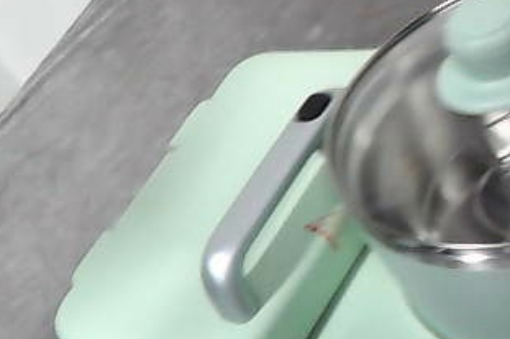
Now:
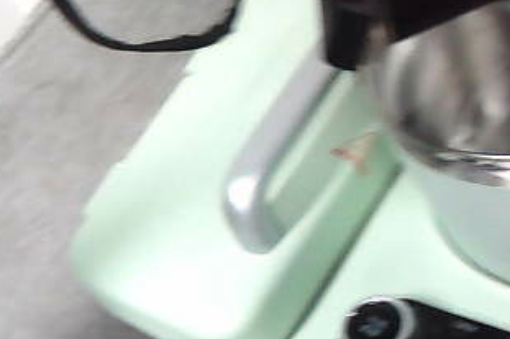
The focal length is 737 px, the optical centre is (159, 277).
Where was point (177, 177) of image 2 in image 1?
[162, 247]
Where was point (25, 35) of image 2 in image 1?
[17, 107]
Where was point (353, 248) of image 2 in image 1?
[328, 317]
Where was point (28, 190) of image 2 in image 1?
[21, 253]
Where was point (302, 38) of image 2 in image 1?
[279, 117]
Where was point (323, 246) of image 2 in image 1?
[300, 316]
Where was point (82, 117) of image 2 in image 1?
[74, 182]
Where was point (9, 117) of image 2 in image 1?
[3, 180]
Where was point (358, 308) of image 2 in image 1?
out of view
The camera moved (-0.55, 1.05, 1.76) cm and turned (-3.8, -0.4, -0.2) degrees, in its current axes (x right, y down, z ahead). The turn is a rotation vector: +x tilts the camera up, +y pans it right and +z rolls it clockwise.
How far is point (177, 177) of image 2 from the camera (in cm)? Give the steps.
Same point in image 1: (162, 247)
Lens distortion: small
Without the rotation = (162, 247) rotated by (3.8, 0.4, 0.2) degrees = (167, 198)
Parallax in y = 198 - 177 = 21 px
Pixels from centre = 198 - 277 = -79 px
Depth = (focal length · move down - pixels from centre · move ahead) / parallax = (737 · 1.05 - (-79) · 1.76) / 21 = (773.85 - (-139.04)) / 21 = 912.89 / 21 = 43.5 cm
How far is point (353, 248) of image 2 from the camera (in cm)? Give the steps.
Same point in image 1: (328, 317)
Lens distortion: small
Without the rotation = (328, 317) rotated by (3.8, 0.4, 0.2) degrees = (333, 269)
Parallax in y = 269 - 248 = 21 px
Pixels from centre = 269 - 277 = -8 px
Depth = (focal length · move down - pixels from centre · move ahead) / parallax = (737 · 1.05 - (-8) · 1.76) / 21 = (773.85 - (-14.08)) / 21 = 787.93 / 21 = 37.5 cm
